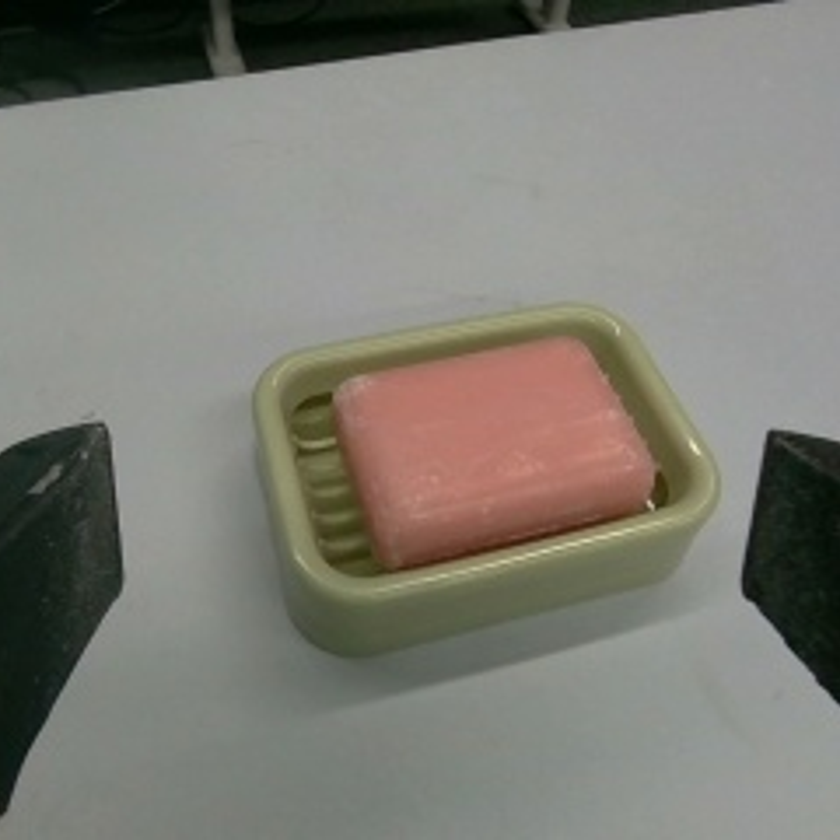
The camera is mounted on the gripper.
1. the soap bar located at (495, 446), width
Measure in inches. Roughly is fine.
2 inches
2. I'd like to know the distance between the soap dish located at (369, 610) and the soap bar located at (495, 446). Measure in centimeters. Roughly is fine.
5 centimeters
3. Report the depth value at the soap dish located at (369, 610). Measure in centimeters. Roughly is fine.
19 centimeters
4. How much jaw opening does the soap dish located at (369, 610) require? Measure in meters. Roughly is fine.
0.12 meters
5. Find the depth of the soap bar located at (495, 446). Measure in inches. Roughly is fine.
8 inches
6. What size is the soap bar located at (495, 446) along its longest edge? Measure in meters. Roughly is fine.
0.07 meters
